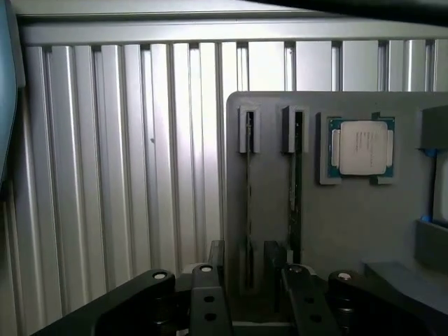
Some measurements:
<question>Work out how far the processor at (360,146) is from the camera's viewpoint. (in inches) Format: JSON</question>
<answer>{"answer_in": 8.4}</answer>
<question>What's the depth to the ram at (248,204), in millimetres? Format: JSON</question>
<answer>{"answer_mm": 226}</answer>
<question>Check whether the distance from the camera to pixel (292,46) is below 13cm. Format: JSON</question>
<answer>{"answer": false}</answer>
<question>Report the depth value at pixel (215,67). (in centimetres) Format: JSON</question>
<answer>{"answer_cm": 22.9}</answer>
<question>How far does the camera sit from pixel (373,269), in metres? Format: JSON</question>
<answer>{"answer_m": 0.222}</answer>
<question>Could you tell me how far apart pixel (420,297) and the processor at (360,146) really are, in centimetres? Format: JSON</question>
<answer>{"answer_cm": 10.9}</answer>
